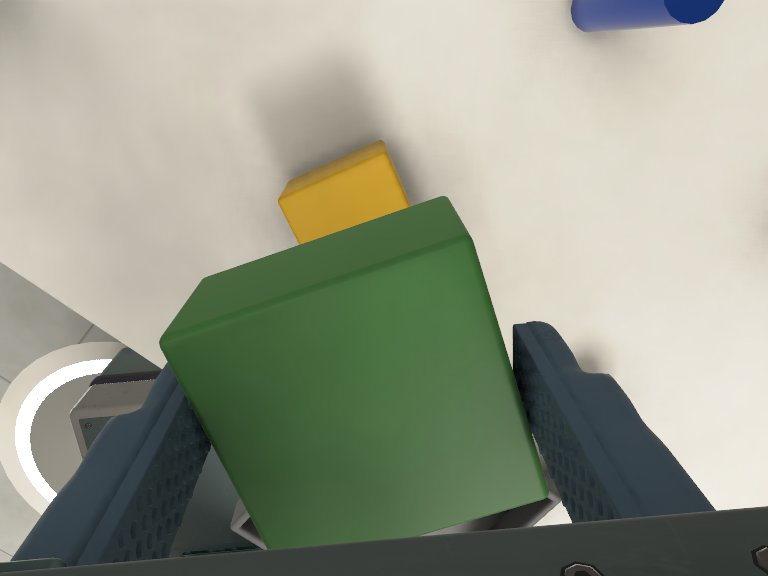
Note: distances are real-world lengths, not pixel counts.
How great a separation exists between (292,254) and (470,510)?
0.250ft

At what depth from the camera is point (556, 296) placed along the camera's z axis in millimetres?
320

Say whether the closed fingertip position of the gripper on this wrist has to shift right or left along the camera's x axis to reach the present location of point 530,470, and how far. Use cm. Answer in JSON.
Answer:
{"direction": "right", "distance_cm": 3.9}

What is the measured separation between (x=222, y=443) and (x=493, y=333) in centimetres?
6.5

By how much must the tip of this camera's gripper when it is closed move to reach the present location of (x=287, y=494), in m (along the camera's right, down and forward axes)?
(-0.018, 0.027, -0.017)

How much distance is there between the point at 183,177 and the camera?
0.961 ft

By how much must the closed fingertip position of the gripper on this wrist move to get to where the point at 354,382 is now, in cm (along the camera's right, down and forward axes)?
(-0.1, -0.1, -2.7)

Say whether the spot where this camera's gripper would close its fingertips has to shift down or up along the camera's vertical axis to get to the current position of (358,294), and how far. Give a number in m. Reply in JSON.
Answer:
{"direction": "up", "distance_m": 0.020}

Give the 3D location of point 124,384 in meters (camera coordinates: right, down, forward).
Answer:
(-0.445, 0.166, 1.063)

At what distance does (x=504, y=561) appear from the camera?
0.069 metres

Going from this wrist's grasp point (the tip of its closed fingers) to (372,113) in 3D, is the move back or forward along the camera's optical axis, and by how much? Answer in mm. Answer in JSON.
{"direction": "forward", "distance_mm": 123}

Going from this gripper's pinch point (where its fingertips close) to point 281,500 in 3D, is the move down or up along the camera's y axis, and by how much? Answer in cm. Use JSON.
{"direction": "down", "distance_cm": 2.8}

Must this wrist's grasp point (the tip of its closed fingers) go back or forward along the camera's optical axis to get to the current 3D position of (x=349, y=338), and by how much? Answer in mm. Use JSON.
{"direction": "back", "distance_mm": 31}

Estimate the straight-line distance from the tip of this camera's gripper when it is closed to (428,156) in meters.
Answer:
0.157

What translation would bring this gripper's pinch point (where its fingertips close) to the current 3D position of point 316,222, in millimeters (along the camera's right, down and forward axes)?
(-23, -49, 99)

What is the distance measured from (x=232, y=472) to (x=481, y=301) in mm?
69

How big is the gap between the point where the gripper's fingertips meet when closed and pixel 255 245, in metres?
0.160

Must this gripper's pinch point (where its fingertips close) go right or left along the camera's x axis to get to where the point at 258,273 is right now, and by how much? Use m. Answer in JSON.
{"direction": "left", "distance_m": 0.026}

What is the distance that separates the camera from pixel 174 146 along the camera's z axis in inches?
11.32

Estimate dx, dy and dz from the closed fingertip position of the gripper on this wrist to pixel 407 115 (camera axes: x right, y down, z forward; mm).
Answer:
(16, -101, 123)
